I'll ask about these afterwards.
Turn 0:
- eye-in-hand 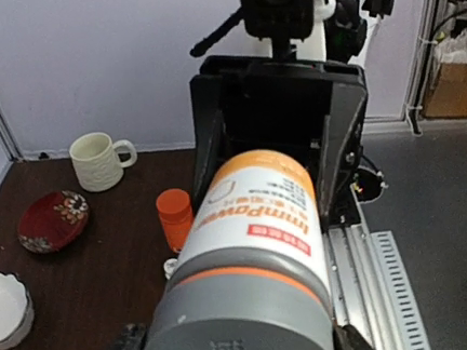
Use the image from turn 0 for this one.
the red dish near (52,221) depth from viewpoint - 65.4 cm
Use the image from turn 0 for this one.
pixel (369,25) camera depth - 48.1 cm
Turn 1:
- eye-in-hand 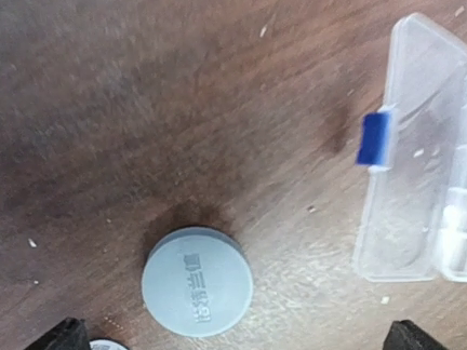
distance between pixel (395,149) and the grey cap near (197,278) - 12.2 cm
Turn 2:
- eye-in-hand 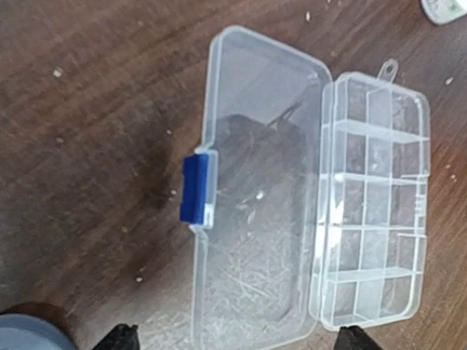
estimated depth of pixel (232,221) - 16.0 cm
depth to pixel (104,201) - 14.1 cm
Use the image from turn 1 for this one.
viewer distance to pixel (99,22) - 16.4 cm
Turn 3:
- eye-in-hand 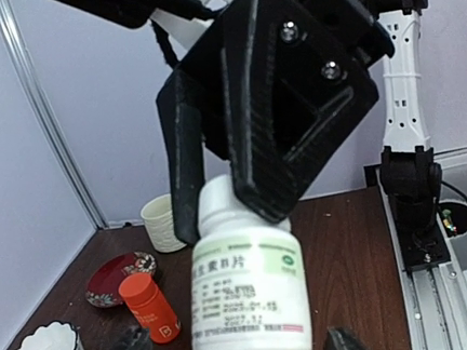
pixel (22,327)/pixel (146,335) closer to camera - pixel (146,335)
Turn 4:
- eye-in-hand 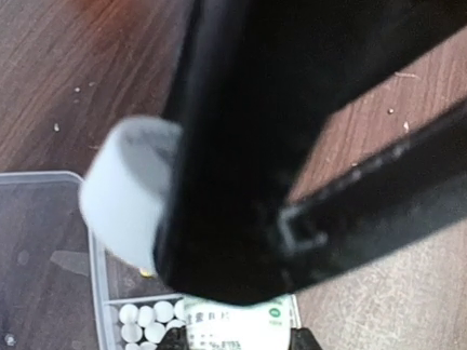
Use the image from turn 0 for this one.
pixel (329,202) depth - 15.9 cm
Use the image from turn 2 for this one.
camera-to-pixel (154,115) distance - 15.0 cm
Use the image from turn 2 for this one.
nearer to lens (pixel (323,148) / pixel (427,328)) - pixel (323,148)
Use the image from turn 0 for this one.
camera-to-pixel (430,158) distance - 71.6 cm
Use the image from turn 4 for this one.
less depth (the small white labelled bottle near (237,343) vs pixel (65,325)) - the small white labelled bottle near (237,343)
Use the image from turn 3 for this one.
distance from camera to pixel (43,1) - 71.6 cm
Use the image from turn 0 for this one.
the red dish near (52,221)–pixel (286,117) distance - 60.0 cm
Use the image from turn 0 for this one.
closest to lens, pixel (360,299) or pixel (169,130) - pixel (360,299)
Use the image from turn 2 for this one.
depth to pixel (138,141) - 14.7 cm
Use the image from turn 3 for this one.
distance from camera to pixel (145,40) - 71.1 cm
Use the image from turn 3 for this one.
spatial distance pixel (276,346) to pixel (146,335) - 4.0 cm
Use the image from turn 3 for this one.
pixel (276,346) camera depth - 7.2 cm
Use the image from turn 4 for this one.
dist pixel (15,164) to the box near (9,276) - 5.2 cm
